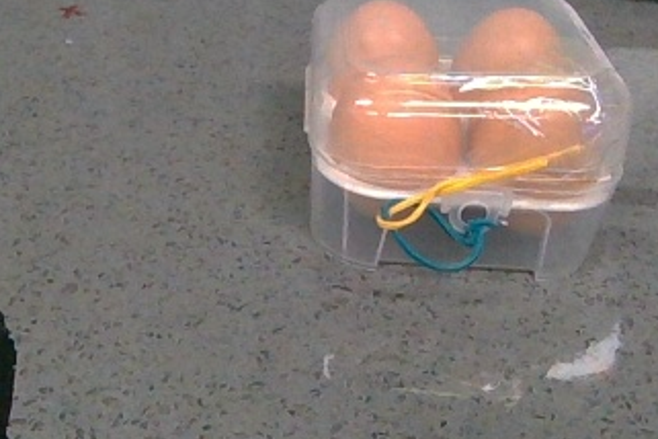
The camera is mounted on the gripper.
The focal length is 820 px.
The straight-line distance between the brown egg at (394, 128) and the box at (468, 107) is 2.3 centimetres.
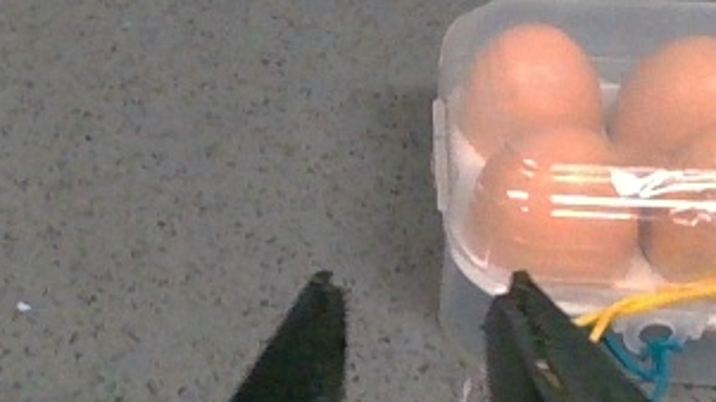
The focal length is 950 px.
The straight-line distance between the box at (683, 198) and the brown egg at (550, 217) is 3.1 centimetres.
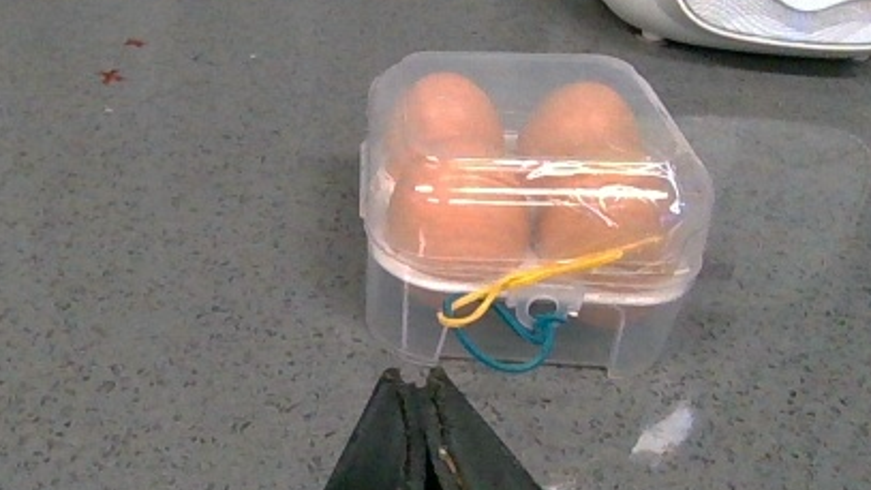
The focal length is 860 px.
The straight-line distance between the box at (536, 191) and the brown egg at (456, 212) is 2.3 centimetres.
